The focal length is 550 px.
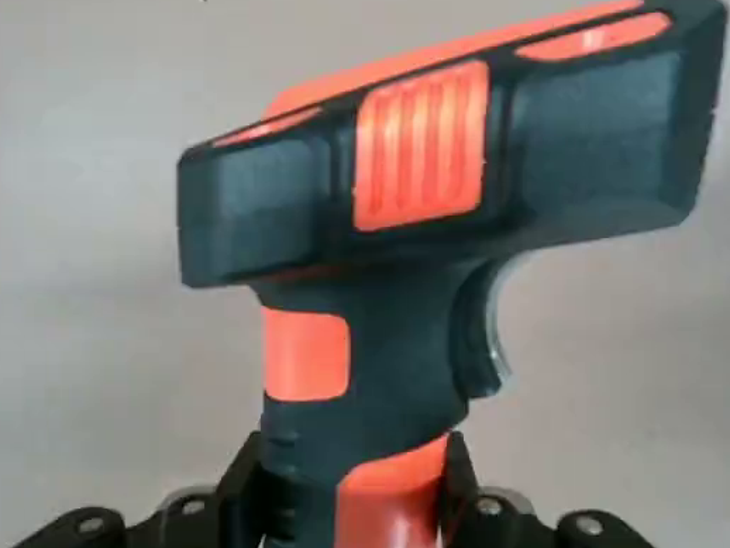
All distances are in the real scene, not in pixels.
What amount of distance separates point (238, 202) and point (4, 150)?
423mm

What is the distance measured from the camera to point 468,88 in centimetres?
8.7

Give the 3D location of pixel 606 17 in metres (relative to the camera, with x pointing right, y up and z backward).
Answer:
(0.039, 0.041, -0.087)

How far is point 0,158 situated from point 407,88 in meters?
0.448

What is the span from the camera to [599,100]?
0.080 metres

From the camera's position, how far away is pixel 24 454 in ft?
1.549

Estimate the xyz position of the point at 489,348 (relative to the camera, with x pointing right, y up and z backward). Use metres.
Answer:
(0.028, -0.017, -0.120)

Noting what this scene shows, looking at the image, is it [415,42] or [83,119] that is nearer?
[415,42]

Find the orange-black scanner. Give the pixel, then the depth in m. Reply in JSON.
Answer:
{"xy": [568, 145], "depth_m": 0.083}

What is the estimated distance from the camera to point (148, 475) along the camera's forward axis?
0.455 metres

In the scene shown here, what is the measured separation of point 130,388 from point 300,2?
0.321 meters

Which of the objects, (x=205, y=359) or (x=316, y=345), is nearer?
(x=316, y=345)

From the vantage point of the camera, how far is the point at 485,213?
0.089 metres

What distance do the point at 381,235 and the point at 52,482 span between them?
1.636 ft

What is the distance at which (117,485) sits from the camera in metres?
0.462

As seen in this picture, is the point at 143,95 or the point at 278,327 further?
the point at 143,95

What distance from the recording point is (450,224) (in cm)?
9.2

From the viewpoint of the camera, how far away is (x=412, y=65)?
9.6 centimetres
